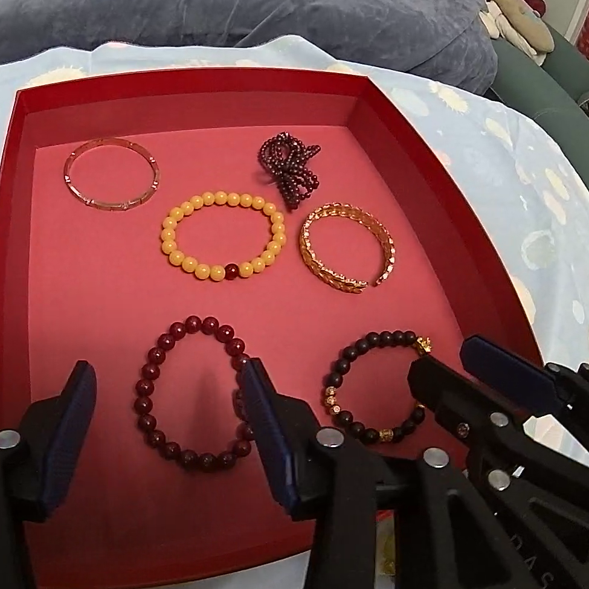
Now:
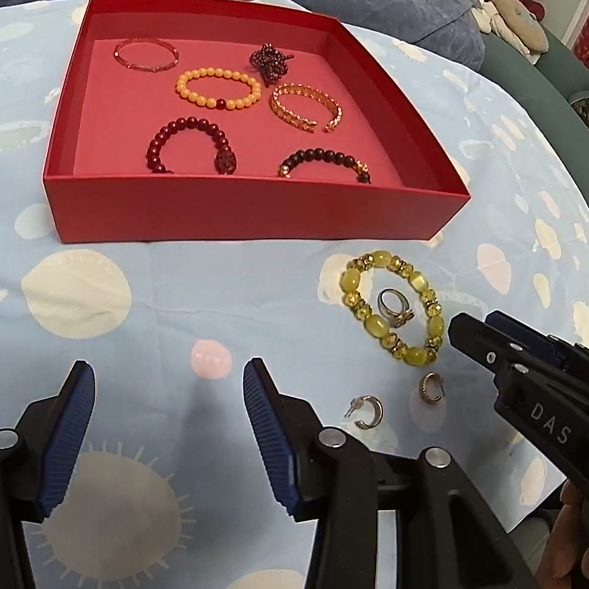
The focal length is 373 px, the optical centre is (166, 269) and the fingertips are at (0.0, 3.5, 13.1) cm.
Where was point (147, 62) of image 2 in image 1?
[113, 191]
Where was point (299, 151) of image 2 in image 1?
[348, 349]
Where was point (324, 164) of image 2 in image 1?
[379, 352]
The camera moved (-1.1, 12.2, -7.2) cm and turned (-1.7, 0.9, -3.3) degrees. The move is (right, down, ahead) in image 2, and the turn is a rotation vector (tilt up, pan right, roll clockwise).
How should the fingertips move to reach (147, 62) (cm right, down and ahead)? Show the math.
In image 1: (113, 191)
Lens distortion: too large to triangulate
Depth by eye ≈ 28.5 cm
Right of the camera ≈ -1.7 cm
Down from the camera ≈ -17.8 cm
Offset = (right, down, depth) - fingertips = (-1.7, -17.8, 28.5) - (0.0, 3.5, 13.1) = (-1.7, -21.3, 15.4) cm
Would the fingertips close on that exact spot? no
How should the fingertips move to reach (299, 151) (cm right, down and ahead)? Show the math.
In image 1: (348, 349)
Lens distortion: too large to triangulate
Depth by eye ≈ 23.0 cm
Right of the camera ≈ 8.9 cm
Down from the camera ≈ -7.9 cm
Offset = (right, down, depth) - fingertips = (8.9, -7.9, 23.0) - (0.0, 3.5, 13.1) = (8.9, -11.4, 9.9) cm
Would the fingertips close on that exact spot? no
